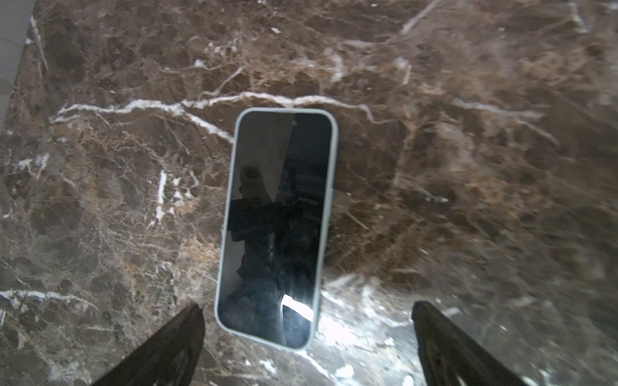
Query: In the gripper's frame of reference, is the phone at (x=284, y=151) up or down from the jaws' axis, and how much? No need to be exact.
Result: up 4 centimetres
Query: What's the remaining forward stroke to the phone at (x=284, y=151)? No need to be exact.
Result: 8 centimetres
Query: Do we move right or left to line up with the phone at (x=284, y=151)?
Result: left
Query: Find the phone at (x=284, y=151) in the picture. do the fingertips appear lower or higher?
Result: lower
